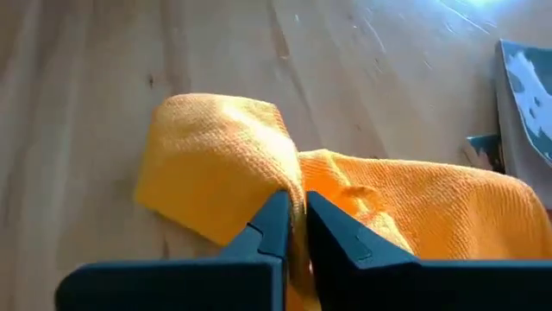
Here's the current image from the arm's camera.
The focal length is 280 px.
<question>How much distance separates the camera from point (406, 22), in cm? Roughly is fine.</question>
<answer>Around 27 centimeters.</answer>
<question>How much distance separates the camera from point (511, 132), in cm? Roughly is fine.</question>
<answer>Around 19 centimeters.</answer>
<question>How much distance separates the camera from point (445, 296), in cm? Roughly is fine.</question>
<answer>Around 4 centimeters.</answer>
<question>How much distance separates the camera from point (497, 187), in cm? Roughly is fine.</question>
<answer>Around 16 centimeters.</answer>
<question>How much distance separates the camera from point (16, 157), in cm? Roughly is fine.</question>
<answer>Around 19 centimeters.</answer>
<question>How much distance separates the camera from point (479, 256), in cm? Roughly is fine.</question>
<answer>Around 15 centimeters.</answer>
